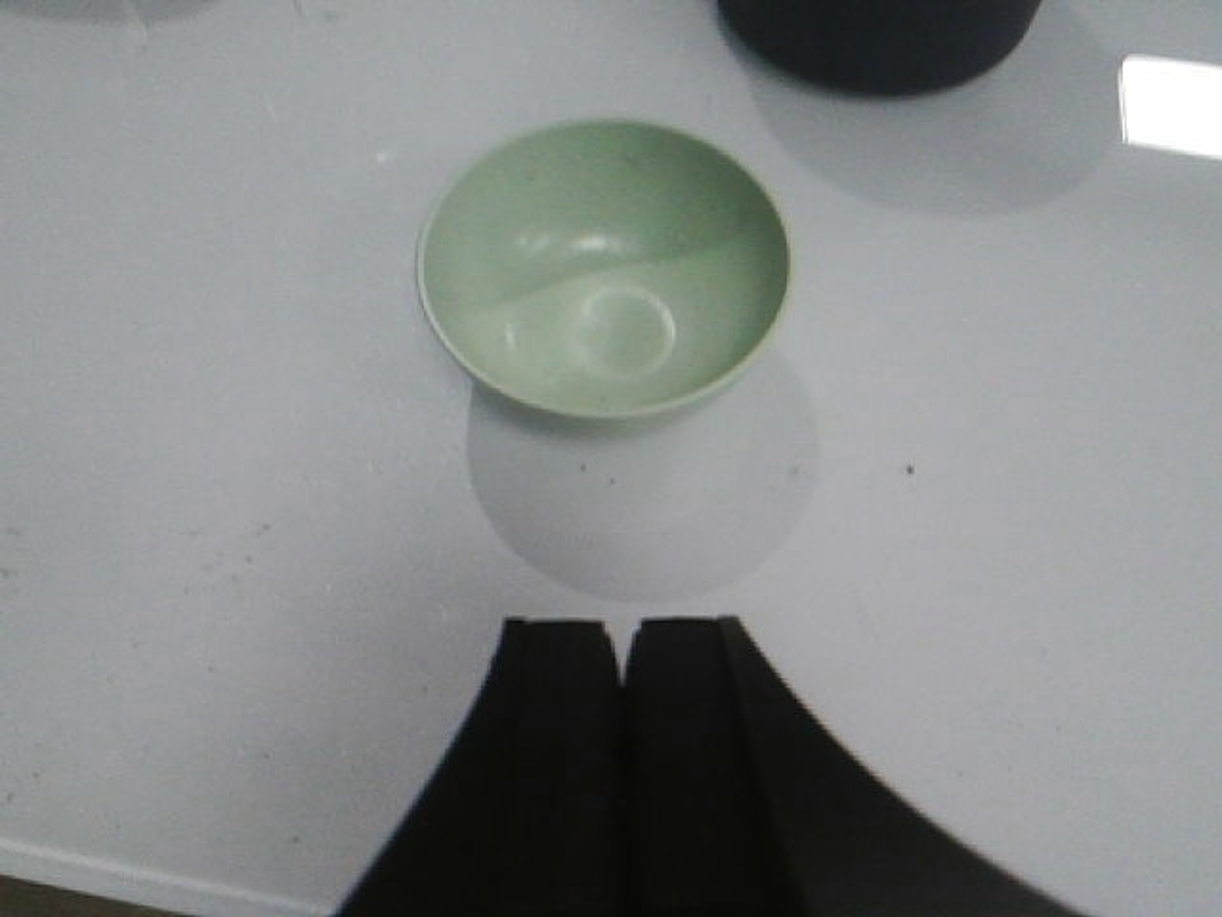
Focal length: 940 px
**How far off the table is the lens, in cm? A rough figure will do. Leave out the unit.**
33

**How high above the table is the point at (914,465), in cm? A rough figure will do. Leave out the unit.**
0

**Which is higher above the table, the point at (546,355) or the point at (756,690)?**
point at (756,690)

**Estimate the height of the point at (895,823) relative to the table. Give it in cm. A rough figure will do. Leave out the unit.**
25

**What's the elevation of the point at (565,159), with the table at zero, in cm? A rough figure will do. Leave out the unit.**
3

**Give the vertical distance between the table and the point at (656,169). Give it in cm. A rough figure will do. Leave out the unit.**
4

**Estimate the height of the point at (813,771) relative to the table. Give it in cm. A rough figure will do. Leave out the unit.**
24

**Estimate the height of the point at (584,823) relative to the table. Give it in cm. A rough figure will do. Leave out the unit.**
24

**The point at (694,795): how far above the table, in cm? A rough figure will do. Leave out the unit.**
24

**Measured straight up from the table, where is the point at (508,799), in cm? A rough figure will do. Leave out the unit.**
24

